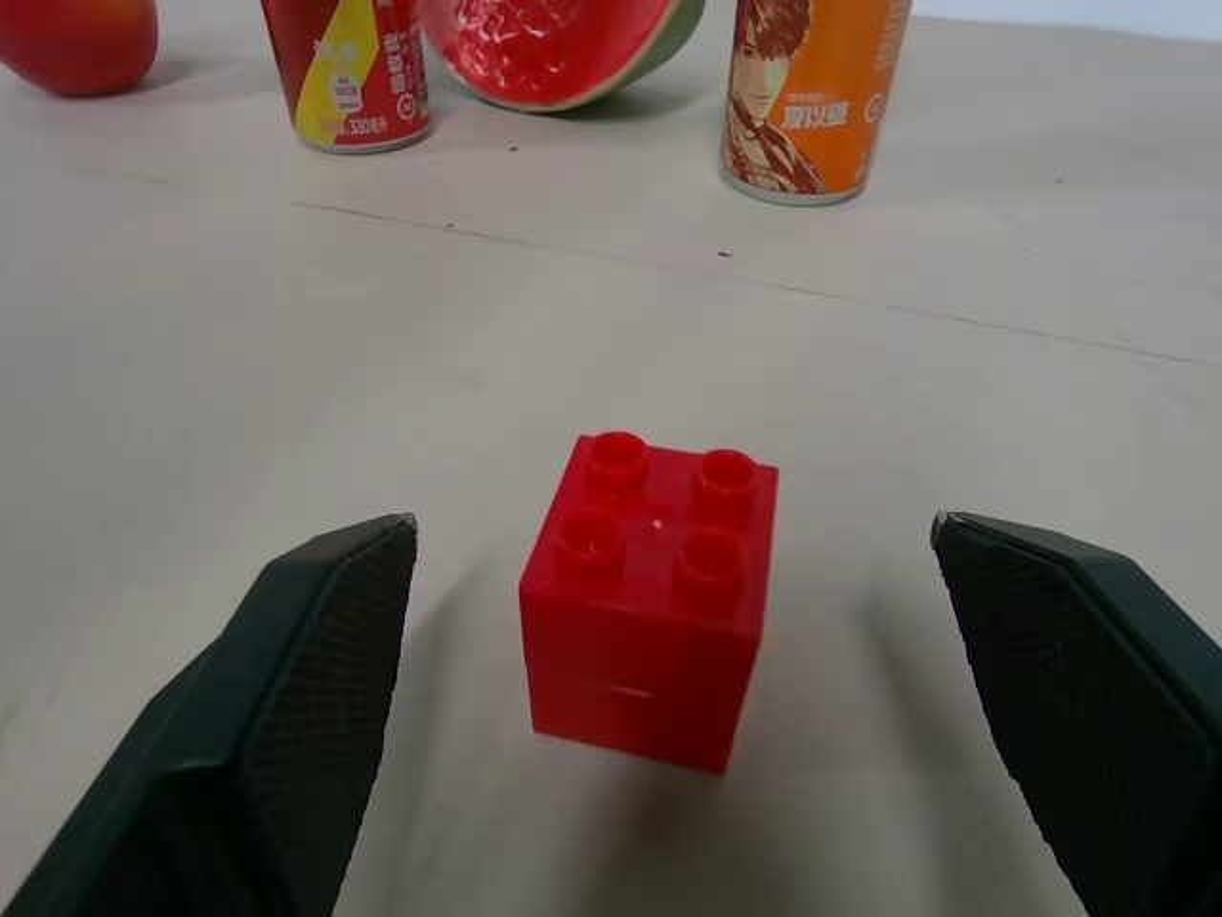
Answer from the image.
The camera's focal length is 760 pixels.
The breadth of the red cube is about 0.03 m.
The longest visible dimension of the red cube is 0.05 m.
From the viewpoint of this photo, the red cube is 0.10 m away.
